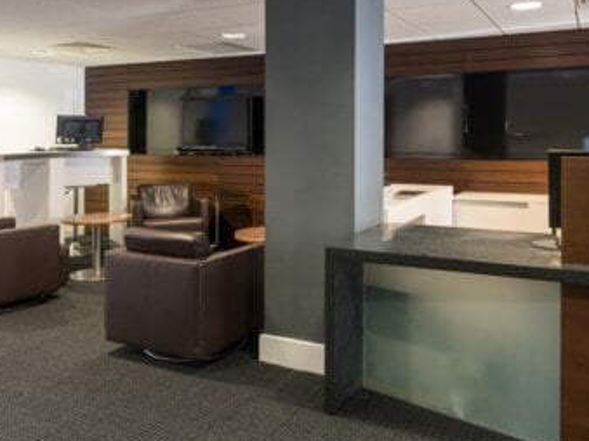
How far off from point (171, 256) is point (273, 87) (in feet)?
4.18

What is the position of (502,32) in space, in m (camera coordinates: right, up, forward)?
(2.06, 1.86, 5.32)

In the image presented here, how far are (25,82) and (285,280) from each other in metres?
5.88

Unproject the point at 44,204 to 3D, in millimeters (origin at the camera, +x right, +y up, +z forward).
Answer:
(-2690, 211, 6477)

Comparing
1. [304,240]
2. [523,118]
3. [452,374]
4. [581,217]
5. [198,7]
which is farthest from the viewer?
[523,118]

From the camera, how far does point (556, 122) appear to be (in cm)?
537

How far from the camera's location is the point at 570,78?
5268mm

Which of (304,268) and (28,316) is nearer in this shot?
(304,268)

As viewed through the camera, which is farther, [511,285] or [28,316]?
[28,316]

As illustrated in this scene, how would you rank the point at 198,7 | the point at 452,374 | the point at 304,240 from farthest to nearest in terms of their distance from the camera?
the point at 198,7 > the point at 304,240 > the point at 452,374

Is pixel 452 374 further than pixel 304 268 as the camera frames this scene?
No

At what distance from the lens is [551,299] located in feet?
8.73

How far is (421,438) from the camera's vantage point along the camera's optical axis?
2.83m

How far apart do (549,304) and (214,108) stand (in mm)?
5628

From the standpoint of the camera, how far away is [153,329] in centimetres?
384

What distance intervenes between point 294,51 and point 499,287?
1.84 m

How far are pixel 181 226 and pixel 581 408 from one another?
4.93 metres

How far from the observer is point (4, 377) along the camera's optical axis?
146 inches

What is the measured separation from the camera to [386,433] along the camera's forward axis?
289 cm

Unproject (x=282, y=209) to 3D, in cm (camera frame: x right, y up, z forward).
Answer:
(-7, 8, 363)

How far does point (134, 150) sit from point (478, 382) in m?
6.55

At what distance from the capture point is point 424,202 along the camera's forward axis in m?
5.25

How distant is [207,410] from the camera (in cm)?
320
